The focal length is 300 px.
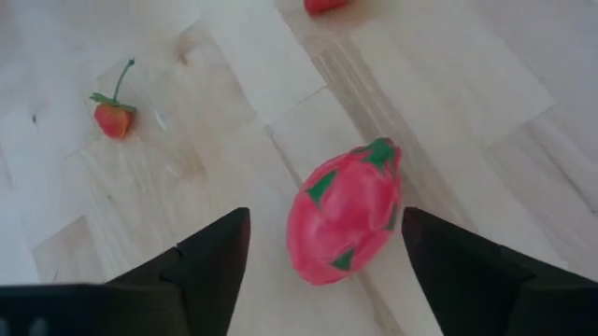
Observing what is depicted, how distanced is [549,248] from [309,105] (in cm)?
14.7

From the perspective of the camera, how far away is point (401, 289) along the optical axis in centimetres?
15.8

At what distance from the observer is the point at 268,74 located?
198 millimetres

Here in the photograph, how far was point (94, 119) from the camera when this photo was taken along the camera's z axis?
8.76 inches

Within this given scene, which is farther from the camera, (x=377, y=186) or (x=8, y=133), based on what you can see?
(x=8, y=133)

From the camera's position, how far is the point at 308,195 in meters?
0.132

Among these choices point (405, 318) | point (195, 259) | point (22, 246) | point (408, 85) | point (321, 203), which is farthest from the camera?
point (22, 246)

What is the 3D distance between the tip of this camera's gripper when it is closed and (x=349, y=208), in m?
0.019

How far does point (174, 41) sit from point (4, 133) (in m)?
0.160

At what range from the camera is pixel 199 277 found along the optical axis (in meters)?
0.065

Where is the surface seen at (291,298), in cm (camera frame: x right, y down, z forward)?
(-0.6, 7.2, 17.0)

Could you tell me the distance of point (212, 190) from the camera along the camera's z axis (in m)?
0.192

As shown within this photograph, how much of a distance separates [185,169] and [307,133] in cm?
8.4

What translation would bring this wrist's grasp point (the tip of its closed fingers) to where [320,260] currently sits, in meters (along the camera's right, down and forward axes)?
(-0.002, 0.020, 0.021)

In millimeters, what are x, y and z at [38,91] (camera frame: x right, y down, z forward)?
(-211, -63, 240)

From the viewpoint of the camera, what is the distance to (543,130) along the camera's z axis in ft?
0.514

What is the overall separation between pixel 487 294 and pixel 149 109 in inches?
8.69

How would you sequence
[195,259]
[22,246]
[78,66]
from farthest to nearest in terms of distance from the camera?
[78,66] → [22,246] → [195,259]

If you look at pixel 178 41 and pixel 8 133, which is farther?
pixel 8 133

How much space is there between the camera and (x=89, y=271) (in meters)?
0.200

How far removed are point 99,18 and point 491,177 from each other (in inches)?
11.91

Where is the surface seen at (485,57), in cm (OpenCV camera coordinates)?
(10.4, -6.4, 17.0)

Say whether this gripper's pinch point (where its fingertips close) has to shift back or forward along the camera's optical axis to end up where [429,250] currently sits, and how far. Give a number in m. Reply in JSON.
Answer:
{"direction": "back", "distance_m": 0.022}

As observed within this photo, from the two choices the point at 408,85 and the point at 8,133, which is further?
the point at 8,133

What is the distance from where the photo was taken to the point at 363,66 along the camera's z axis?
0.185m

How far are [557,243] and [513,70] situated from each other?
0.093m

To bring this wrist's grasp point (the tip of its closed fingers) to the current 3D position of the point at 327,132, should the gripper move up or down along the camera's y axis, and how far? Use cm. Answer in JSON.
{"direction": "up", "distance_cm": 4.2}
